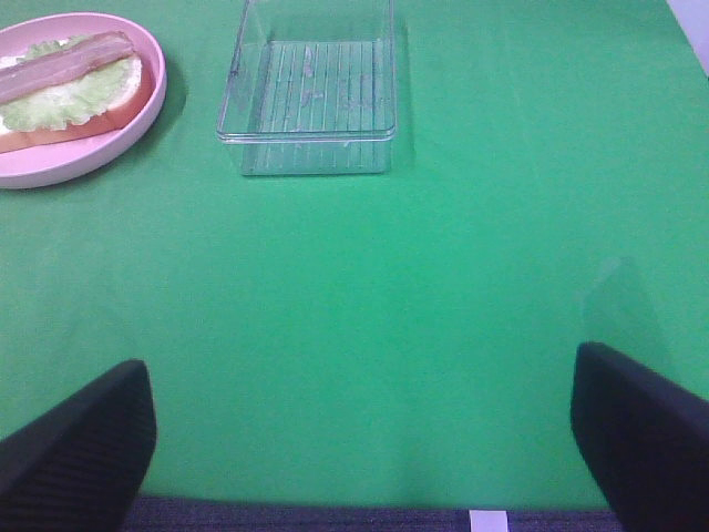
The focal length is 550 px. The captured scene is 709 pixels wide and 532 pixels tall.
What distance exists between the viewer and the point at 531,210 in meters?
0.41

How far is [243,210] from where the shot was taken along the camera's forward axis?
418 mm

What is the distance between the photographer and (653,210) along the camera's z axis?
0.40 meters

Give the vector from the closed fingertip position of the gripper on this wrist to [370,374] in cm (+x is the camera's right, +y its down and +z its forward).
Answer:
(1.0, 4.7, 22.0)

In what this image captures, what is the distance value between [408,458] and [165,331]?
17.3cm

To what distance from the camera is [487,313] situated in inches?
14.17

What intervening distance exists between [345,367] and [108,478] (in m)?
0.25

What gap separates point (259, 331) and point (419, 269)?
0.12 metres

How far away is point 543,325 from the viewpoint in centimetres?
35.4

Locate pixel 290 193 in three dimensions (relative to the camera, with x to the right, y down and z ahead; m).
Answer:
(-0.049, -0.041, 0.425)

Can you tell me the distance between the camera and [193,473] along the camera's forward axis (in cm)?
31.3

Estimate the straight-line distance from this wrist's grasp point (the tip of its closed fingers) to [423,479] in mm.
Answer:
212

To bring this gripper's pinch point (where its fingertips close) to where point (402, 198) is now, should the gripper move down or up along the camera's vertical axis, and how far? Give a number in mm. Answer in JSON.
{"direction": "up", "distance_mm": 67}

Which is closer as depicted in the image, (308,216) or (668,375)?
(668,375)

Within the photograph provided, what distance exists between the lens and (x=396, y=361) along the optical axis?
1.128ft

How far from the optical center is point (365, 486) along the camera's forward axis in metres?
0.30

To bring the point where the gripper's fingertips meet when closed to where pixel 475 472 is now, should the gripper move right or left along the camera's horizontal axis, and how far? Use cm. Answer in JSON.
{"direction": "right", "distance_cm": 6.6}

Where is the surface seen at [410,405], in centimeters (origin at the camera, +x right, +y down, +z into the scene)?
(3.3, 9.4, 32.9)

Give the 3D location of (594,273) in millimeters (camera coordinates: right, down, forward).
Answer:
(161, 18, 373)

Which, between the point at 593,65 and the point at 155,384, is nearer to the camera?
the point at 155,384

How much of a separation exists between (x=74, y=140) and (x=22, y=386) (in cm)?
21.0

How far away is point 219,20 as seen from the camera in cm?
55.4

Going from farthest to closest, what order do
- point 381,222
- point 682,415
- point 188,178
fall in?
1. point 188,178
2. point 381,222
3. point 682,415

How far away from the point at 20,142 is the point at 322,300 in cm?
28.8

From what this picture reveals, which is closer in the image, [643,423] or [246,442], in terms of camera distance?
[643,423]

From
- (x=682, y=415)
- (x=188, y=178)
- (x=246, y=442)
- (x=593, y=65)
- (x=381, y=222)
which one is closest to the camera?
(x=682, y=415)

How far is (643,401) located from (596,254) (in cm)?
31.0
